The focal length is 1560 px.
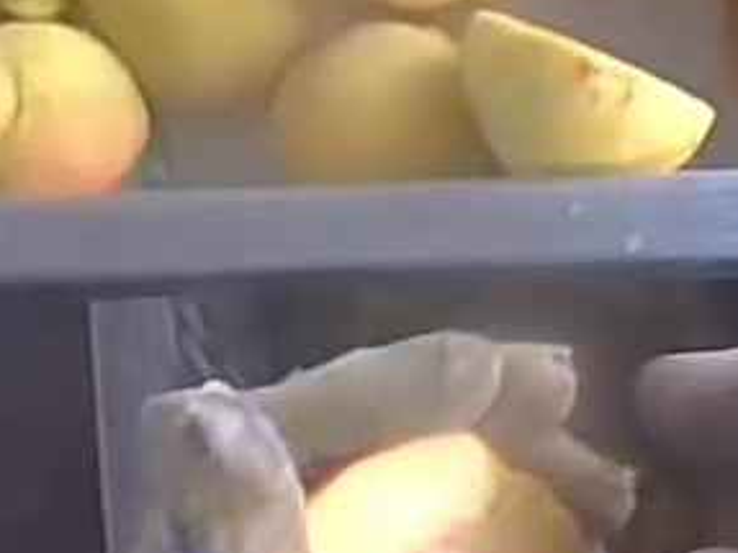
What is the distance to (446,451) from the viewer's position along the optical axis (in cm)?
27.0

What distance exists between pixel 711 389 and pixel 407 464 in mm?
54

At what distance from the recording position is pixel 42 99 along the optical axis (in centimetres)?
41.1

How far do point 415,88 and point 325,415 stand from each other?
0.521 ft

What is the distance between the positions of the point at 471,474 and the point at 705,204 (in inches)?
5.02

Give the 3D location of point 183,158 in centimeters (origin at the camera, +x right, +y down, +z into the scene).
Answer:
(-5.0, -3.2, 44.1)

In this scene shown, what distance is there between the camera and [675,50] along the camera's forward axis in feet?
1.525

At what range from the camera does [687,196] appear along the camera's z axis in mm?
371

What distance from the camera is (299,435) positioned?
0.856 ft

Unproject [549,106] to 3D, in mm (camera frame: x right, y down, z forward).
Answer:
(44, -41, 379)

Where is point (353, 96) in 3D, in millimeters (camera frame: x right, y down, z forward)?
(-3, -46, 404)

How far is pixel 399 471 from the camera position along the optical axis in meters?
0.267

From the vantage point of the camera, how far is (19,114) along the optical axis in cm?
40.8

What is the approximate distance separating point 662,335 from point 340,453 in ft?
1.823

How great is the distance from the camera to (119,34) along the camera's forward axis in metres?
0.439

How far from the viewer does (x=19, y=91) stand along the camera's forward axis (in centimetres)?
40.8
